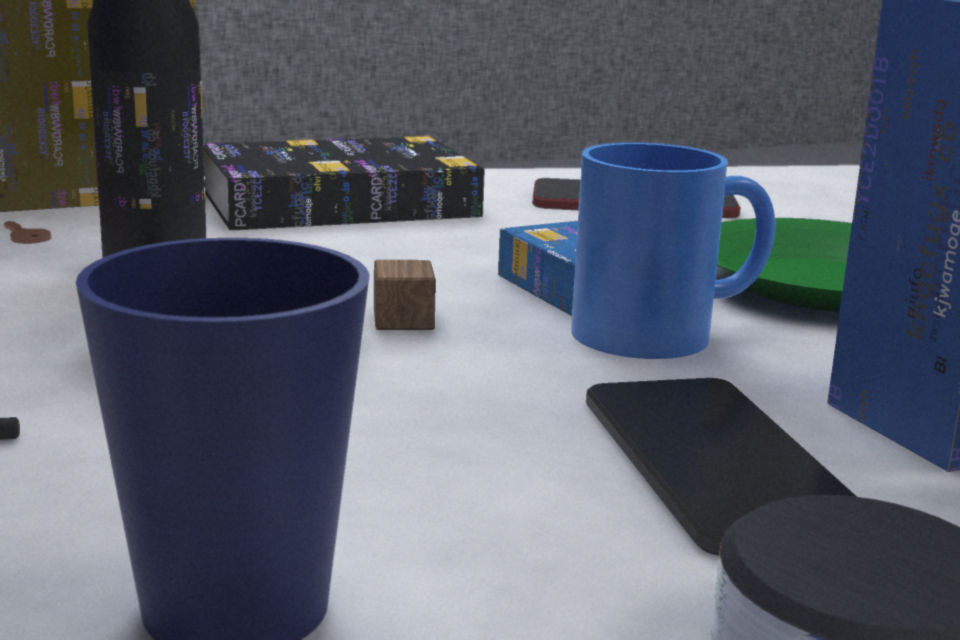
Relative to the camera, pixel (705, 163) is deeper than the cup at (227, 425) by 30.3 centimetres.
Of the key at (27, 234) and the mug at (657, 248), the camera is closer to the mug.
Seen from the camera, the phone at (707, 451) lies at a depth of 48.7 centimetres.
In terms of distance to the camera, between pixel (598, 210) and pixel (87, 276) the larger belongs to pixel (598, 210).
